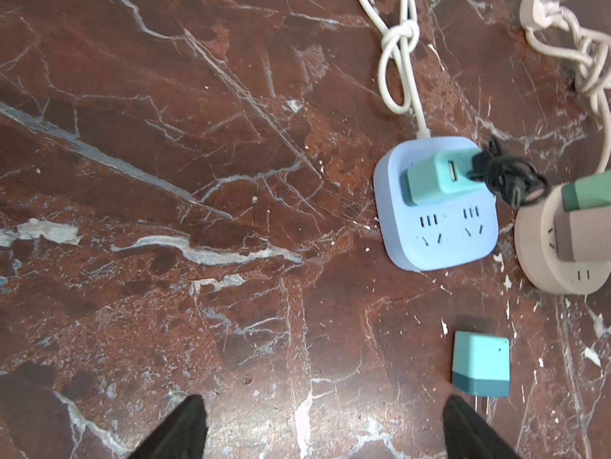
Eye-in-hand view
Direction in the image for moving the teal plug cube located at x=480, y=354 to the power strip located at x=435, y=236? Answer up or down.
up
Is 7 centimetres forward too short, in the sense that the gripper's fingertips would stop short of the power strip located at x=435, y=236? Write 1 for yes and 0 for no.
1
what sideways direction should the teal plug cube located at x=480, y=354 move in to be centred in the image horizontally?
left
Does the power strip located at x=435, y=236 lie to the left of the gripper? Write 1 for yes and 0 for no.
0
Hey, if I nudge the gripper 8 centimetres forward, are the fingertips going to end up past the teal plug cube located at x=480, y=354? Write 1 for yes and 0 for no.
0
